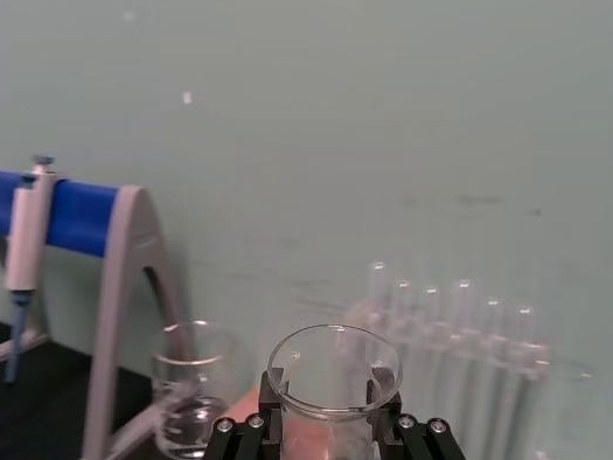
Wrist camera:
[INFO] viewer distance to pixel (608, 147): 33.8 cm.
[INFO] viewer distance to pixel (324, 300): 47.1 cm.
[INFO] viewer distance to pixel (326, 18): 41.2 cm.
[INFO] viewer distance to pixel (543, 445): 40.1 cm.
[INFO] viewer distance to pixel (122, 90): 53.3 cm.
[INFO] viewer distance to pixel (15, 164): 64.3 cm.
